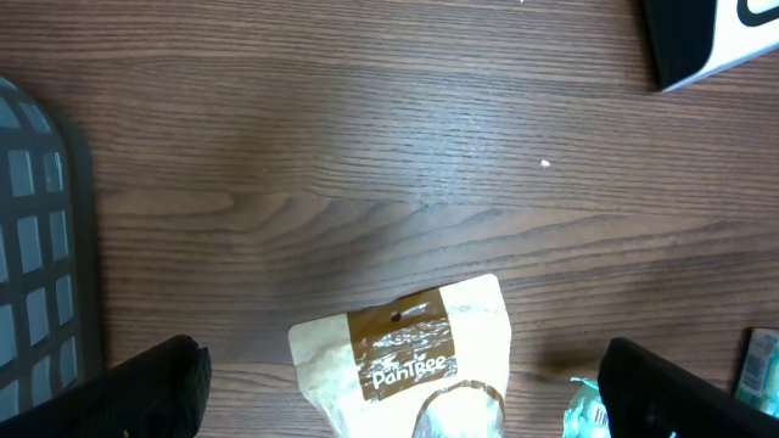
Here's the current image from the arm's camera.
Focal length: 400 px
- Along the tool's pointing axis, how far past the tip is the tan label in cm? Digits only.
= 14.2
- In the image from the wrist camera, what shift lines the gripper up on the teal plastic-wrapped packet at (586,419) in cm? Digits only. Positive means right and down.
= (14.1, 17.9)
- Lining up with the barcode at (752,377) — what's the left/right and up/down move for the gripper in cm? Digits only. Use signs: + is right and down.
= (28.0, 17.0)
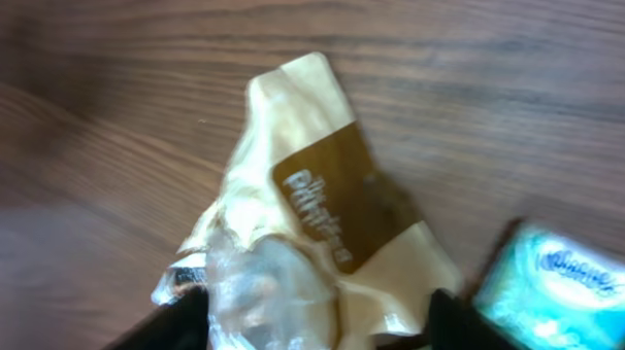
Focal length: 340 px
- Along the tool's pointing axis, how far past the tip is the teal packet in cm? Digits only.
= 4.2
